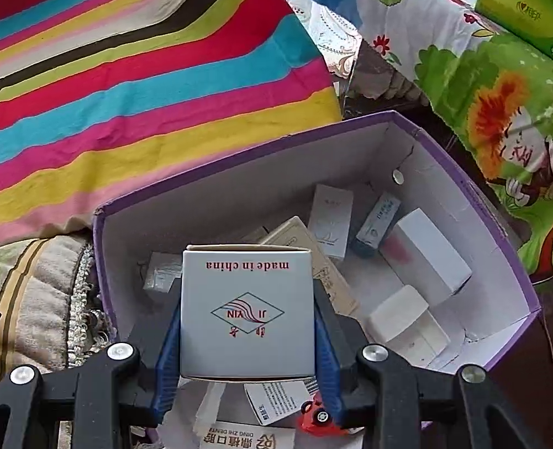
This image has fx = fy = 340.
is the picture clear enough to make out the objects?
yes, it's fairly clear and the objects are easy to make out, though it's a bit soft.
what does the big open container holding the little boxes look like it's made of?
it looks like it's made of cardboard.
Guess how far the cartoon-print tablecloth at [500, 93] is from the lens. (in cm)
roughly 28.2 cm
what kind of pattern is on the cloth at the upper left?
wide, multicolored stripes
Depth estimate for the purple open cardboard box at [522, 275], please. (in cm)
roughly 22.2 cm
